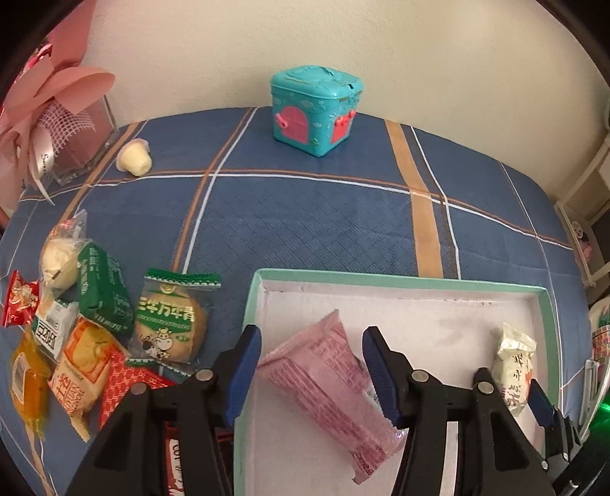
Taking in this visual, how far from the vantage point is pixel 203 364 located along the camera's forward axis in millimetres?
142

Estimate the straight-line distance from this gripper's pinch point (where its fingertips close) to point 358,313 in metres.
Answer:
0.050

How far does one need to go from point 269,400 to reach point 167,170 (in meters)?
0.255

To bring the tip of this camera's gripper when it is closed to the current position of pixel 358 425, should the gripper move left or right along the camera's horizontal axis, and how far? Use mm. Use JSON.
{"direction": "right", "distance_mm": 26}

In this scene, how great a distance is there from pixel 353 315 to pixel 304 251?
0.062 m

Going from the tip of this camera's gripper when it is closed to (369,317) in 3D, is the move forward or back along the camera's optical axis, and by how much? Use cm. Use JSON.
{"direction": "forward", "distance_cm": 3.4}

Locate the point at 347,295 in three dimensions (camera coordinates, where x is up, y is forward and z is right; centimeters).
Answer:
(-2.0, 16.6, 2.8)

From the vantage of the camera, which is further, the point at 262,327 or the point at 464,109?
the point at 464,109

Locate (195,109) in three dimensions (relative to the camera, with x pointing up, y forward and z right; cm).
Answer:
(25.8, 28.5, -18.4)

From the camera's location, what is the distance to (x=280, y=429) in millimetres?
126

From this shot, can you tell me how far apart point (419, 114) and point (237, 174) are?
0.292 meters

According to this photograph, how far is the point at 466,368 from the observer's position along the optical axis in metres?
0.150

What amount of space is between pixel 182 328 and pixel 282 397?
0.080 m

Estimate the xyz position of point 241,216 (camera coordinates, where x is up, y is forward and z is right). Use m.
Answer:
(0.045, 0.194, -0.059)

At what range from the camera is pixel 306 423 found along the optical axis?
130 mm

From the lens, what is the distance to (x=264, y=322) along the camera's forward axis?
15.7 centimetres

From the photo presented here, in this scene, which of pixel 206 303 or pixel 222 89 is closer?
pixel 206 303

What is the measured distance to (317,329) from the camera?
0.433ft

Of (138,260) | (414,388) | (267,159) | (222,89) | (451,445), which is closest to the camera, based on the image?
(414,388)

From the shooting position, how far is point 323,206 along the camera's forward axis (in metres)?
0.204

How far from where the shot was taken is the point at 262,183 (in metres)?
0.213

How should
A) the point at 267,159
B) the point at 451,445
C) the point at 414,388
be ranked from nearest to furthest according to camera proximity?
the point at 414,388, the point at 451,445, the point at 267,159

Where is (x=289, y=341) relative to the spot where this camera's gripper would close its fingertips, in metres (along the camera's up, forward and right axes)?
(-0.008, 0.000, -0.011)

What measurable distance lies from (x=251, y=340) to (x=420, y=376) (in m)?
0.074

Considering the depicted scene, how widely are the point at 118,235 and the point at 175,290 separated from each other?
11.9cm

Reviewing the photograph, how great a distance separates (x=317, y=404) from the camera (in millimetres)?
104
